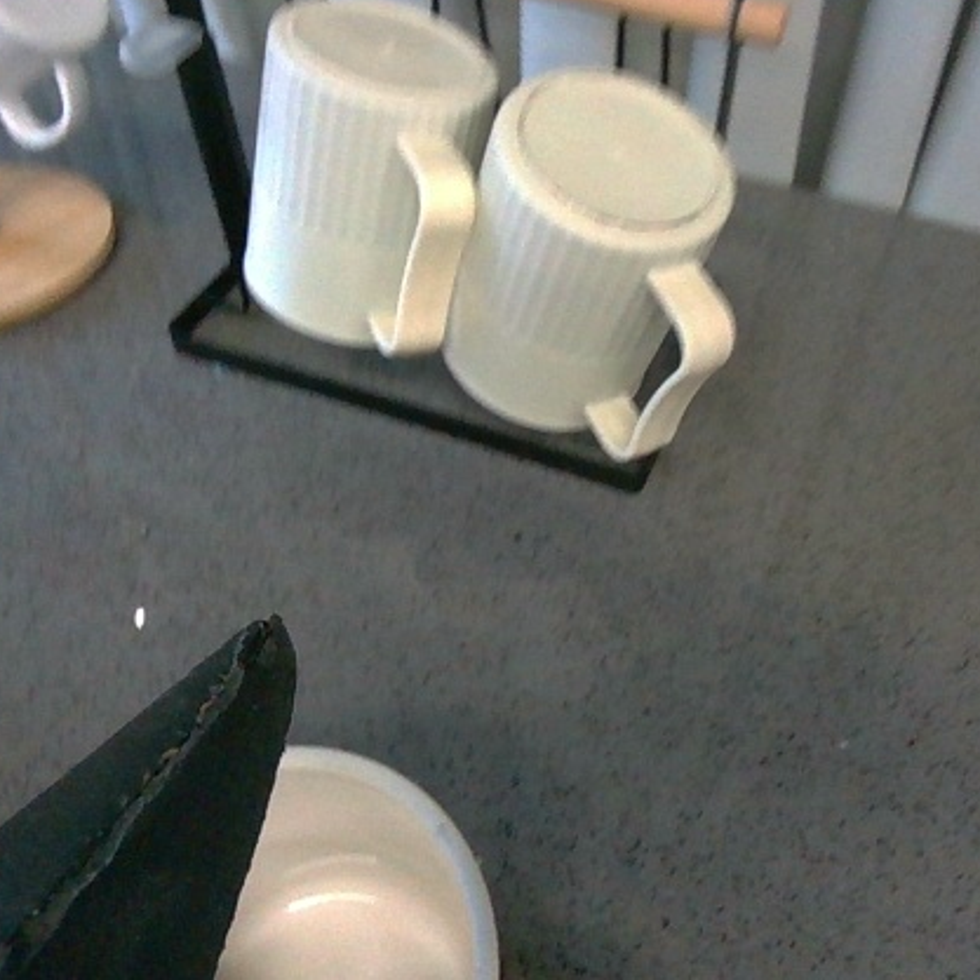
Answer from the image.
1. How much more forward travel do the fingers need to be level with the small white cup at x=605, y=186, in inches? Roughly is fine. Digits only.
8
